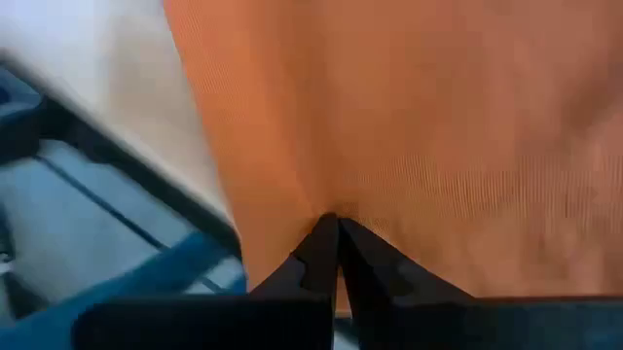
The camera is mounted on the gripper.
closest between point (421, 288) and point (483, 200) - Point (421, 288)
point (386, 109) distance from viewpoint - 3.8 inches
estimated depth of point (367, 69) - 3.7 inches
